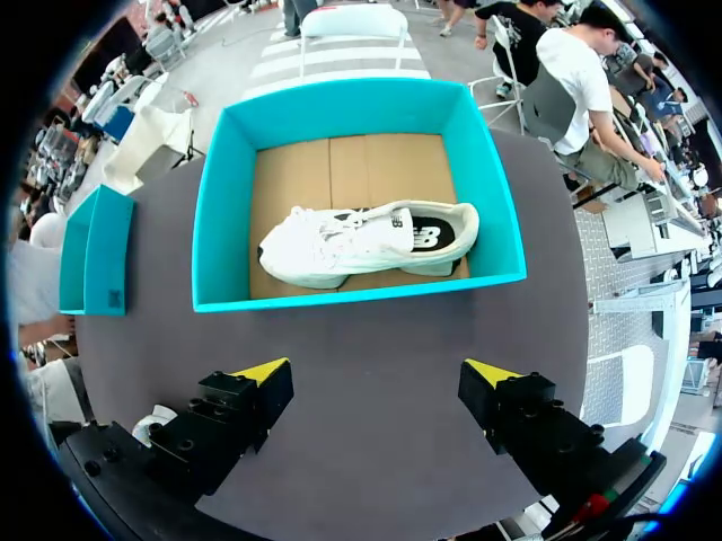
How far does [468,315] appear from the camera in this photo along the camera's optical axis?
1.172 feet

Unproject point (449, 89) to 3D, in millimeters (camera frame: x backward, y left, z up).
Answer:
(-263, -109, 284)

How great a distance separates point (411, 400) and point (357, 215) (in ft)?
0.942

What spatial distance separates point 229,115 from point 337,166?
0.684 feet

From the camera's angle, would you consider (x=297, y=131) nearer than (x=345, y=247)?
No

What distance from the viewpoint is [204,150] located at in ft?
3.896

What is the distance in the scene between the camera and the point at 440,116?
0.331 meters

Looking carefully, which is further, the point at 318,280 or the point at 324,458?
the point at 324,458

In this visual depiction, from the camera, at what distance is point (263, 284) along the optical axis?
344 millimetres

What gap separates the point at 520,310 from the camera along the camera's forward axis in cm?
36.2

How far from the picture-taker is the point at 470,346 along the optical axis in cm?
35.2

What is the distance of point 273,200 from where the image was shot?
0.357m

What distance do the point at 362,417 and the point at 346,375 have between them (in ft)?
0.255

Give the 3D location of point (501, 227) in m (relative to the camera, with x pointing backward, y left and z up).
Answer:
(-0.258, -0.151, 0.061)

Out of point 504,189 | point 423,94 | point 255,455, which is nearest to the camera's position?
point 504,189

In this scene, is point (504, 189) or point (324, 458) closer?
point (504, 189)

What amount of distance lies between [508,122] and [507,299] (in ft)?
5.571

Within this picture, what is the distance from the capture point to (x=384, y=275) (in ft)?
1.167

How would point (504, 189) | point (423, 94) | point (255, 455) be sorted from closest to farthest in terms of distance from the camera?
point (504, 189) < point (423, 94) < point (255, 455)

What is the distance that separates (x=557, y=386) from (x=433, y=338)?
31.7 cm

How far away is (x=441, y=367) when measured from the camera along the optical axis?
0.347 m

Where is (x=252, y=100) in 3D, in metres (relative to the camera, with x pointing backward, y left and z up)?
(-0.236, 0.181, 0.255)

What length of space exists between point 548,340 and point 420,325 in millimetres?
269
